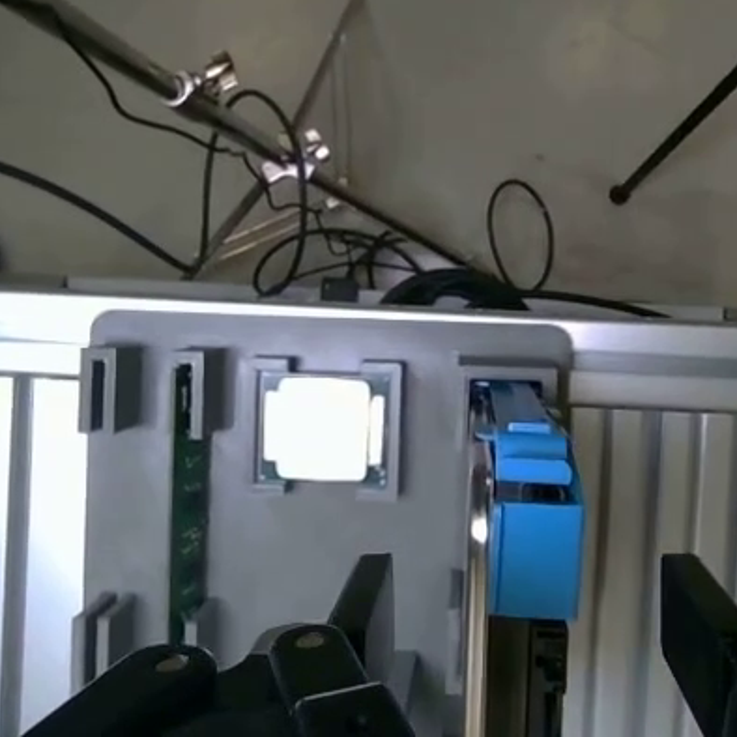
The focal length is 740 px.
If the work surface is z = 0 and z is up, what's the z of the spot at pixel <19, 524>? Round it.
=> roughly 0.00 metres
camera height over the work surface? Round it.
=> roughly 0.32 metres
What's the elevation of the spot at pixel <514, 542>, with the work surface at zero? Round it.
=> roughly 0.16 metres
